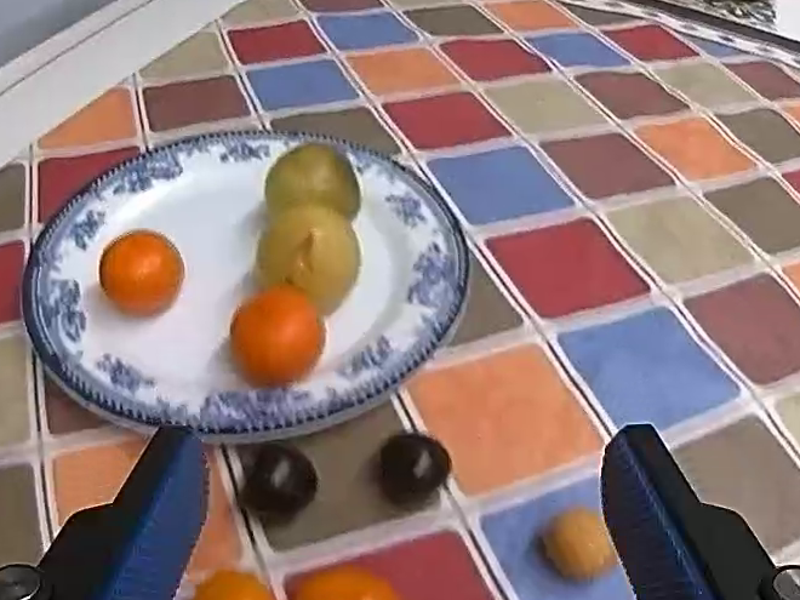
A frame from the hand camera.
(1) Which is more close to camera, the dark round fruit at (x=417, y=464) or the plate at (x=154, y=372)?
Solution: dark round fruit
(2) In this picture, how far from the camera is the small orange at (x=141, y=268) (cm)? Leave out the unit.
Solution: 32.1
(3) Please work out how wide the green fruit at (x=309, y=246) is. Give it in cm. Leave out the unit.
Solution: 4.5
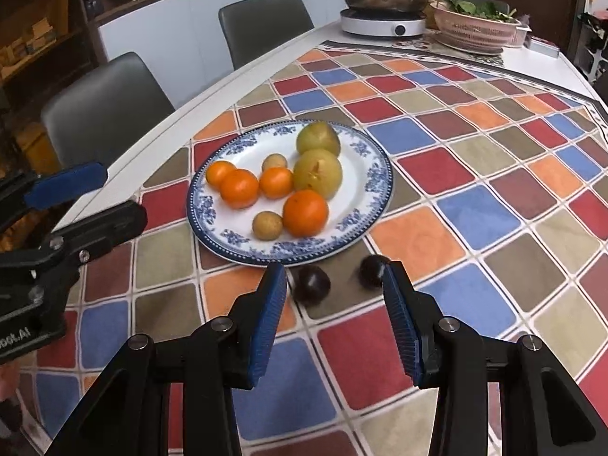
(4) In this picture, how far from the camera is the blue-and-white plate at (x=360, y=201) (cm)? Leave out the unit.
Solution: 27.4
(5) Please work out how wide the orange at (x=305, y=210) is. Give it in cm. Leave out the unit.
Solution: 3.9
